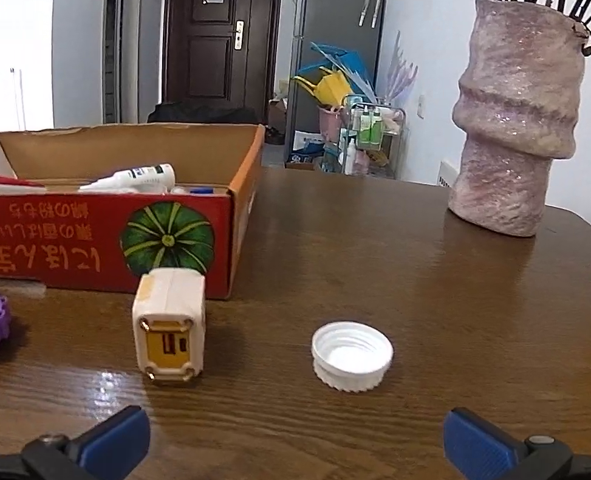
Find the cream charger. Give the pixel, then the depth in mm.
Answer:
(170,329), 195 mm

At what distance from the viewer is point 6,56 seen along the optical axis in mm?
2233

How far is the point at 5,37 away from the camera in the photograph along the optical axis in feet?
7.16

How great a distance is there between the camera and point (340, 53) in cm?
245.4

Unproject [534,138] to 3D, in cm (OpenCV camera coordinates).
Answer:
(22.3, -10.2, 38.0)

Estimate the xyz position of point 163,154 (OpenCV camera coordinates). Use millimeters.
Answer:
(-139, -93, 462)

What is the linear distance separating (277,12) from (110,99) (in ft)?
6.17

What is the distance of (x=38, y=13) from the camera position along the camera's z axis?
2.15 metres

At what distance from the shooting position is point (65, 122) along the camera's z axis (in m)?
2.64

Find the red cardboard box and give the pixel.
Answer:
(54, 248)

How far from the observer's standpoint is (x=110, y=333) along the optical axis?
9.43 inches

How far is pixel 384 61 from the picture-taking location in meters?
2.51

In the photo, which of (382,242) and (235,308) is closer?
(235,308)

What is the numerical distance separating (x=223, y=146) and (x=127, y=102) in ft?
12.17

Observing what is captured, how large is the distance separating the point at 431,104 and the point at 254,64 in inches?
125.35

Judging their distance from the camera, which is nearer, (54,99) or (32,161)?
(32,161)

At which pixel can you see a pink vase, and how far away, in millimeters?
(516, 120), 383 millimeters

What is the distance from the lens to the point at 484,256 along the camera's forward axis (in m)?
0.38

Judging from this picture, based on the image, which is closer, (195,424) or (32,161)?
(195,424)

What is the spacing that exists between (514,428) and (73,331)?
248 millimetres
